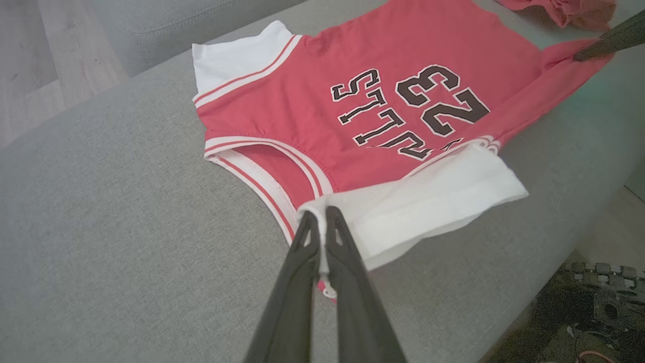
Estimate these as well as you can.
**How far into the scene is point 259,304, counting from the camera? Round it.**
20 cm.

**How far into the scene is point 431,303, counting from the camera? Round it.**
21 cm.

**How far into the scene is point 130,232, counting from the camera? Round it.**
22 cm.

